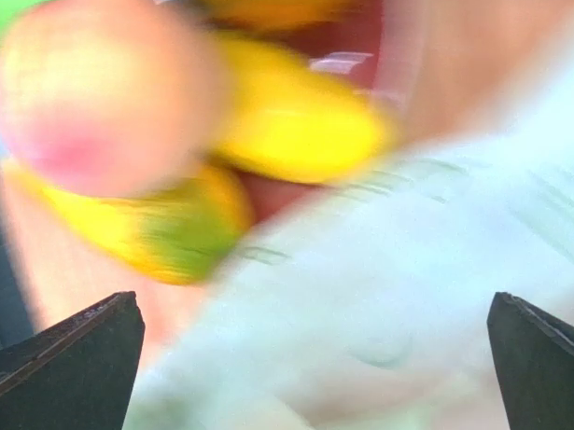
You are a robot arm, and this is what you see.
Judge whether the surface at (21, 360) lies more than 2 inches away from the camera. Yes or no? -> yes
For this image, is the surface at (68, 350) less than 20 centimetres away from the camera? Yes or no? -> yes
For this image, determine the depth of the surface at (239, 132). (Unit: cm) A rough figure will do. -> 26
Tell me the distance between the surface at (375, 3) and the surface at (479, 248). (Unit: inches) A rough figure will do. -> 5
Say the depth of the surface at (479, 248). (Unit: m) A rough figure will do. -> 0.32
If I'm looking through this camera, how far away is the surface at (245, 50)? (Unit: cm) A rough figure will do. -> 25
